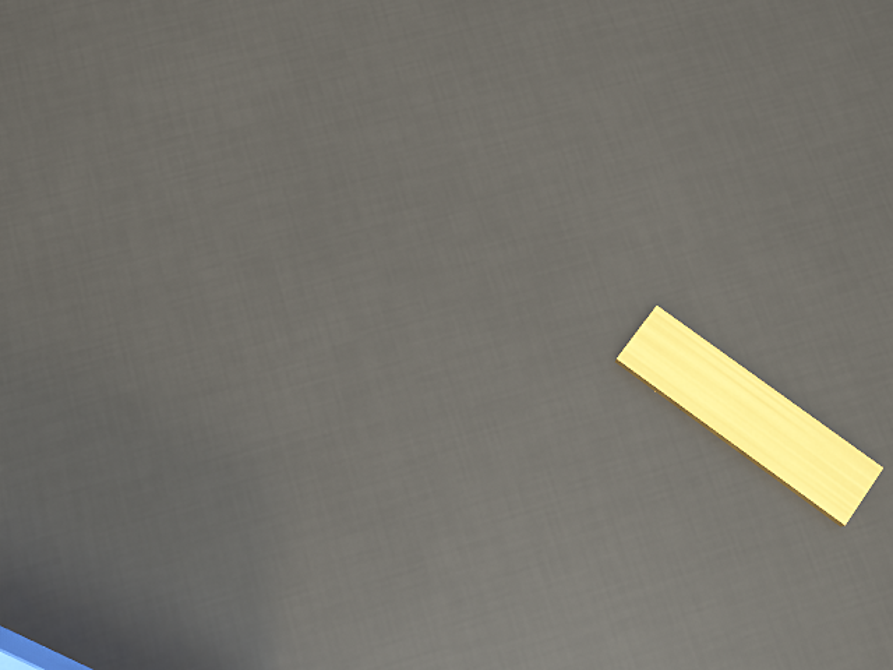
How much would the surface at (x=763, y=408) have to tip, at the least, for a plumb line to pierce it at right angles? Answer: 0°.
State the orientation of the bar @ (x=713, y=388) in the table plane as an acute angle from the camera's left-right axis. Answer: 37°.
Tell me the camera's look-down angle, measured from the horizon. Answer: 73°.
